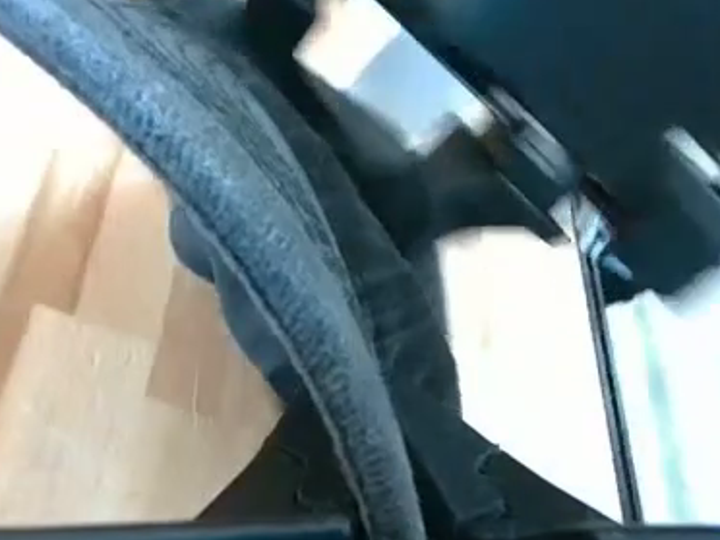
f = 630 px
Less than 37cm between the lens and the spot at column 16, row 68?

yes

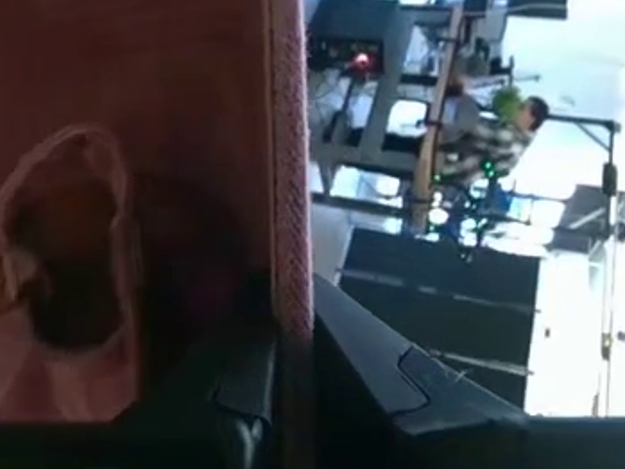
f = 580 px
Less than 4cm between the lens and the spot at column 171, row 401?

no

